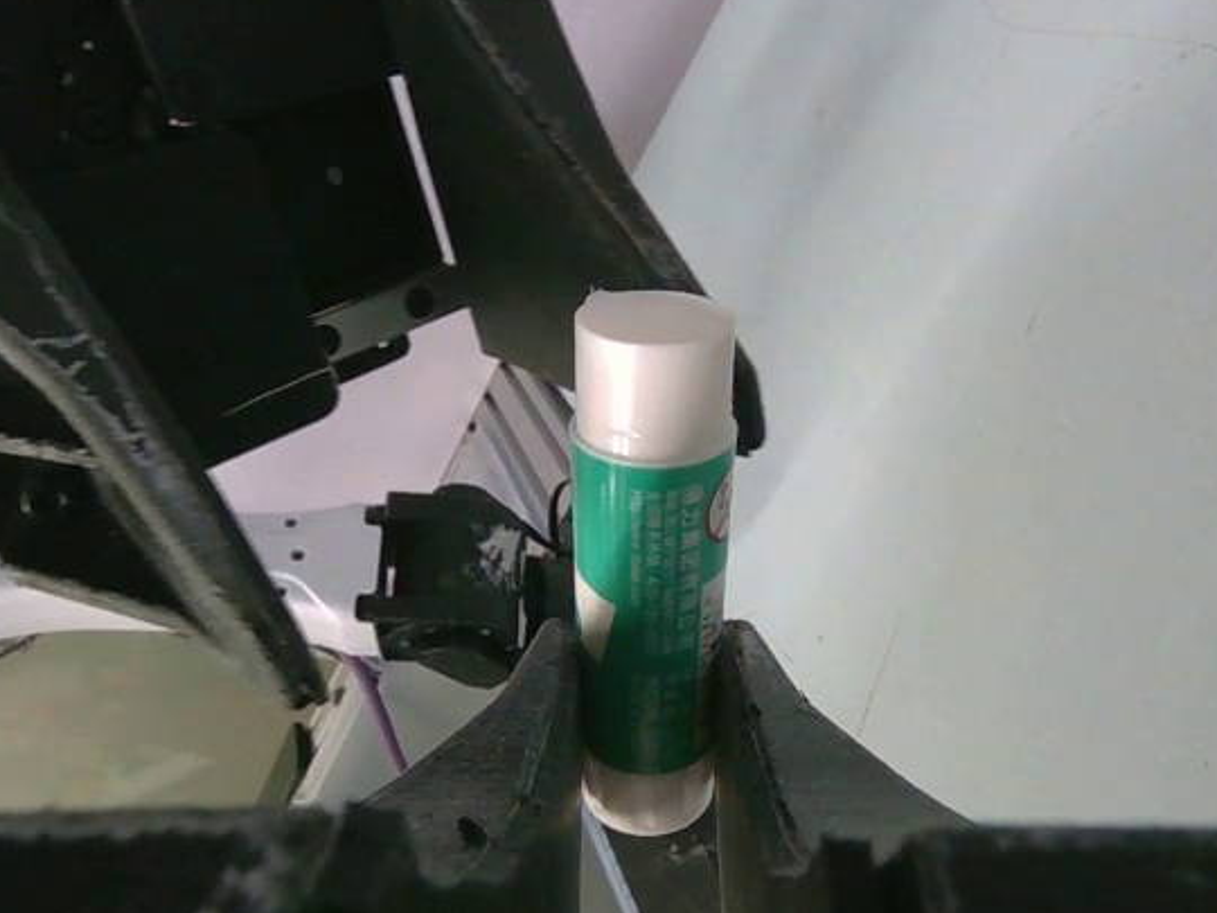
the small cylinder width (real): 0.018 metres.
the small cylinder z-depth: 0.106 metres.
